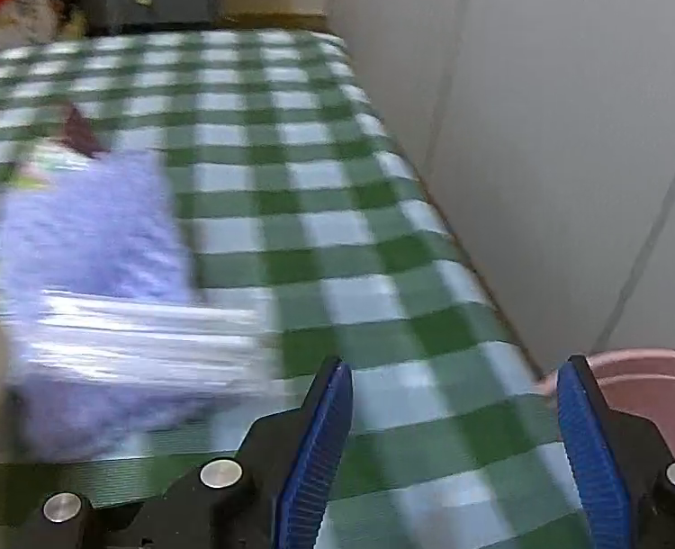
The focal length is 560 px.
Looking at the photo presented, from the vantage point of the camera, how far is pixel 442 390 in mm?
225

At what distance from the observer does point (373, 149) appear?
0.373 m

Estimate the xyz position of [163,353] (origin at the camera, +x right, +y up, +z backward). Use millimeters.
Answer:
(-66, -30, -201)

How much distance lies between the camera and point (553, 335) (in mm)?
545

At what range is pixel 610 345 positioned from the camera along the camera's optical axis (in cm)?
45.3

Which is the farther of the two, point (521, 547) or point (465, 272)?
point (465, 272)

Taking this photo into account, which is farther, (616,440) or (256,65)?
(256,65)

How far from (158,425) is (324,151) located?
231 millimetres

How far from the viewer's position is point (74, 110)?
0.313 metres

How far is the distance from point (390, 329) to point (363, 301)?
2.1cm

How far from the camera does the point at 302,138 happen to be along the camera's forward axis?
385 mm

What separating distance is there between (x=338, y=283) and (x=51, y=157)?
0.167 m

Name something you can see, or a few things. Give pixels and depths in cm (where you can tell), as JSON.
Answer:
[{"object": "purple foam net", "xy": [97, 238]}, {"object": "green checked table", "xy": [295, 148], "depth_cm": 37.5}]

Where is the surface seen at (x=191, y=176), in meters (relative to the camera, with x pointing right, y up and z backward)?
(-0.093, 0.058, -0.334)

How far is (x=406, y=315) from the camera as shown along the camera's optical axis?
0.258 m

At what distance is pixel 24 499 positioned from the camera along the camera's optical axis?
16.9 cm

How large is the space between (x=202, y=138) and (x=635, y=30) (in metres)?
0.351

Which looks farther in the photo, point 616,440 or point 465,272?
point 465,272
